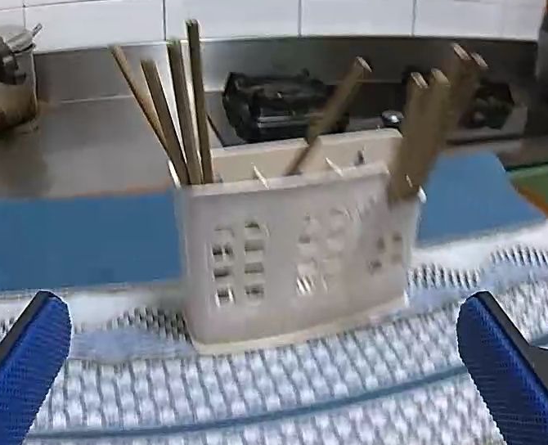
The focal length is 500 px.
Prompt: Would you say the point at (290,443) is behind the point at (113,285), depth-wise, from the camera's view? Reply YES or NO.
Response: NO

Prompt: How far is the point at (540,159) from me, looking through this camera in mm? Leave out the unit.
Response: 885

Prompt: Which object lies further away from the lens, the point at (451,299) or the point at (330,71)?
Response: point at (330,71)

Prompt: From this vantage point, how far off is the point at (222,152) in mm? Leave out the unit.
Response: 375

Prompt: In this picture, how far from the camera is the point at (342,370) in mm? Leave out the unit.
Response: 372

